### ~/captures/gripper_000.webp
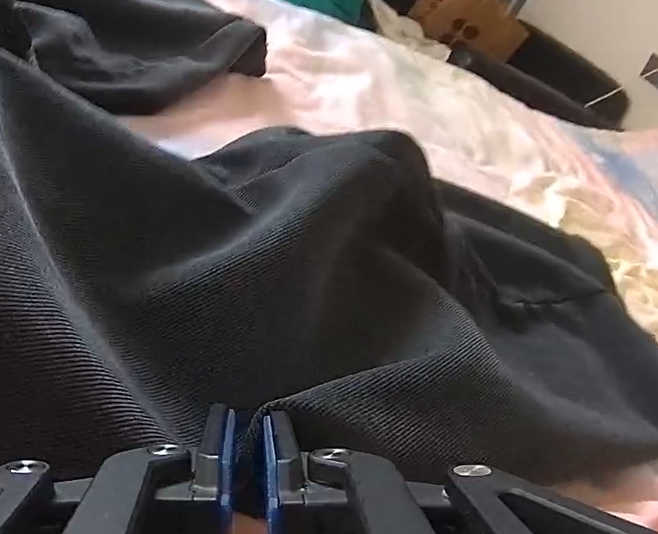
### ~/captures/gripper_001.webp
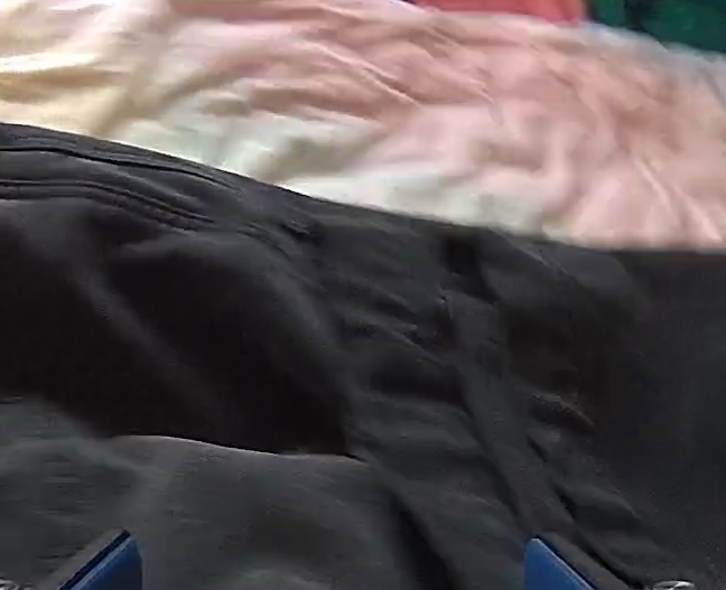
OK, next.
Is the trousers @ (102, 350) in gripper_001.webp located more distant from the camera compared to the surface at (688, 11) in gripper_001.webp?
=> No.
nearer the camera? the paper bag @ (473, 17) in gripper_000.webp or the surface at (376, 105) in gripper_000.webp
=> The surface at (376, 105) in gripper_000.webp.
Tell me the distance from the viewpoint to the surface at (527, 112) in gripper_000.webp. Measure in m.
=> ~0.927 meters.
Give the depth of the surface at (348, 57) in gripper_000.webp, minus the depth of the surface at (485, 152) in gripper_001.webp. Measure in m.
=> 0.131 meters.
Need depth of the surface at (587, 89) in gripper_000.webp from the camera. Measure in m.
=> ~1.759 meters.
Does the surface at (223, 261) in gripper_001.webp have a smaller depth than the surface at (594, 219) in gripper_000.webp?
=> Yes.
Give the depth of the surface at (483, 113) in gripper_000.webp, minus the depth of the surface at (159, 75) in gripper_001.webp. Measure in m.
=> 0.307 meters.
